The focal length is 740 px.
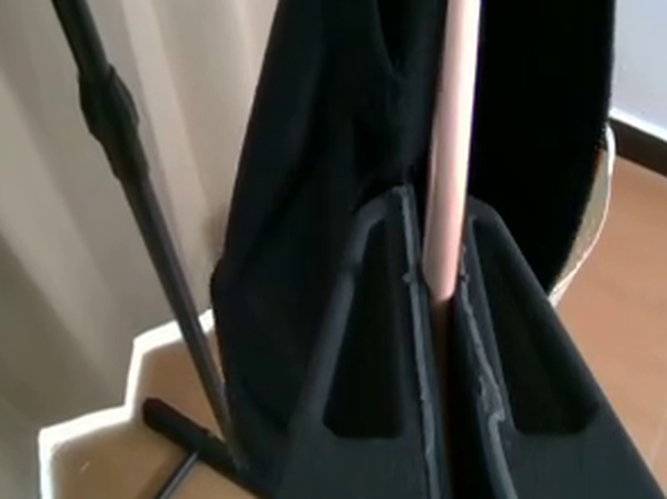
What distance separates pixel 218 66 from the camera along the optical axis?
105.4 centimetres

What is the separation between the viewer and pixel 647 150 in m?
1.547

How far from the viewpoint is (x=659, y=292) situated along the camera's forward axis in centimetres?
139.0

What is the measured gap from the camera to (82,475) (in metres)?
1.232

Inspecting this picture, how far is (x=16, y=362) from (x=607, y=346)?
976 mm

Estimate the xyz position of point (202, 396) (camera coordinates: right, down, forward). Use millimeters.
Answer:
(-222, 254, 1299)

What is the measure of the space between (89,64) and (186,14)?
519mm

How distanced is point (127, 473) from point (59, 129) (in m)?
0.603

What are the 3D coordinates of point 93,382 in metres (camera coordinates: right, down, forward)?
(-0.370, 0.208, 1.181)

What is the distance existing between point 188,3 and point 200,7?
1.8cm

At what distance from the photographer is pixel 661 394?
126.7 centimetres

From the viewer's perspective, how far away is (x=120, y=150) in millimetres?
540

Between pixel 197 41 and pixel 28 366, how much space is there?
510 millimetres

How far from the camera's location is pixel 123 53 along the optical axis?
0.875 meters

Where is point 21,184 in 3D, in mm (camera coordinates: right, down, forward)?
(-360, -77, 883)

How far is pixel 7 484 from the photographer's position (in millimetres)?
1079

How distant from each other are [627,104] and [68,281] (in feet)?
3.721

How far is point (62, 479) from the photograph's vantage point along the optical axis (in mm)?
1231
